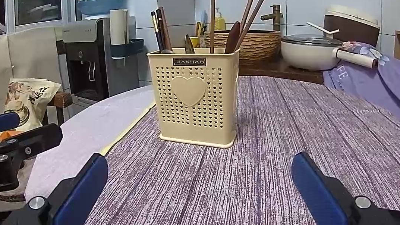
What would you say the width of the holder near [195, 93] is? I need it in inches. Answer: Looks like 5.3in.
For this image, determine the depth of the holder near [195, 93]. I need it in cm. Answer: About 35.4cm from the camera.
